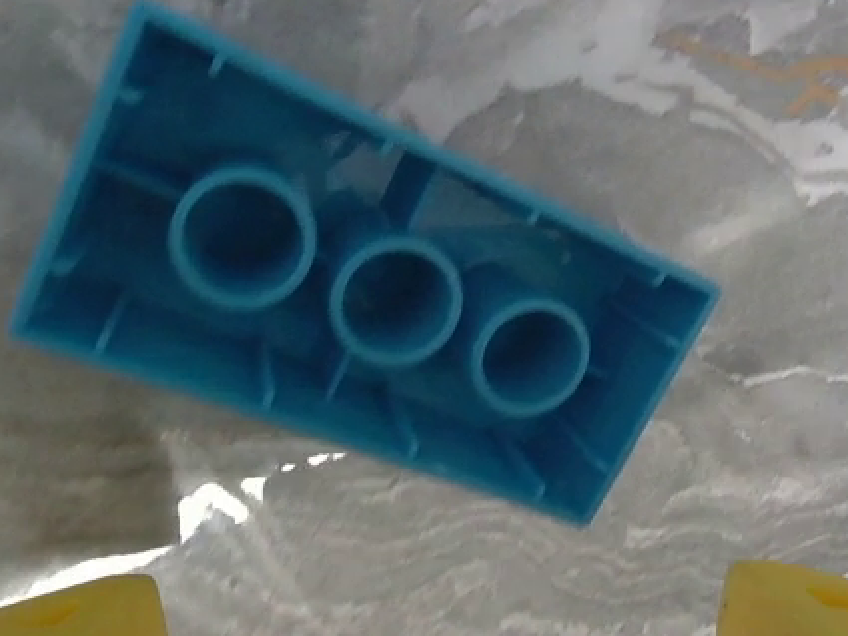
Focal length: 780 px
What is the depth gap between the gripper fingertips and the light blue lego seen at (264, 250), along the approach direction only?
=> 11 mm
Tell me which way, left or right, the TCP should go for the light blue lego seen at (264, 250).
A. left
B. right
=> A. left
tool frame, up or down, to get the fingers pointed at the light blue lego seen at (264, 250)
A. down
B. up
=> B. up
